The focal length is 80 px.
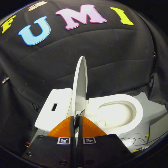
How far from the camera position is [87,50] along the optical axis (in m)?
0.576

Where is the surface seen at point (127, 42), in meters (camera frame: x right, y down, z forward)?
(0.405, -0.427, 0.513)

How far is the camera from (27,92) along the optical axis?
76.6 centimetres

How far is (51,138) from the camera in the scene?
5.9 centimetres

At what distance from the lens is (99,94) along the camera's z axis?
2.915 ft

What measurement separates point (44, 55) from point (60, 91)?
39.6cm

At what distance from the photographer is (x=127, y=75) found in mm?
738

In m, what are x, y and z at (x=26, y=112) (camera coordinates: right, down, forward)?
(-0.805, 0.455, 0.778)

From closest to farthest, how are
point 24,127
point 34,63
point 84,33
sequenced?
point 84,33 < point 34,63 < point 24,127

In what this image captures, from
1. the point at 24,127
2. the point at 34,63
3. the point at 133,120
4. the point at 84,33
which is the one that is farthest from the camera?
the point at 24,127

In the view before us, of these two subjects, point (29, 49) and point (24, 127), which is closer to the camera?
point (29, 49)

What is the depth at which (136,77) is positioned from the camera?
29.82 inches

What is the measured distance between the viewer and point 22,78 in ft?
2.223

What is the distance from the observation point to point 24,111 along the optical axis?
0.746 meters

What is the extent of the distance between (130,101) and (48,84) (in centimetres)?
79.4

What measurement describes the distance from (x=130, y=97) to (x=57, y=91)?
0.570 metres

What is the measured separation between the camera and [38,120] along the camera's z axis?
1.069 ft

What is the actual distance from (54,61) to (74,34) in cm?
32.6

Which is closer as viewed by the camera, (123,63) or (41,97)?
(123,63)

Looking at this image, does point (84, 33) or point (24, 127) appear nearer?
point (84, 33)

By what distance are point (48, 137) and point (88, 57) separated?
64.9 centimetres

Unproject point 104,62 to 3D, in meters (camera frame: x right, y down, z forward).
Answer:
(0.188, -0.218, 0.649)

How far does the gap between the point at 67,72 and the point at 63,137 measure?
2.185 feet
